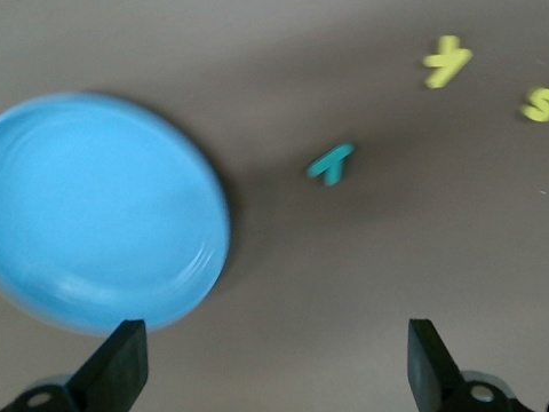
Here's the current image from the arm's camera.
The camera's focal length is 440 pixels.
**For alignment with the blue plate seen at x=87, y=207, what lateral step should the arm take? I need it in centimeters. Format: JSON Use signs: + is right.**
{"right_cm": -16.1}

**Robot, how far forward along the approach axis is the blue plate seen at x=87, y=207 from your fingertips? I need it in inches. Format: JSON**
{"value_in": 7.2}

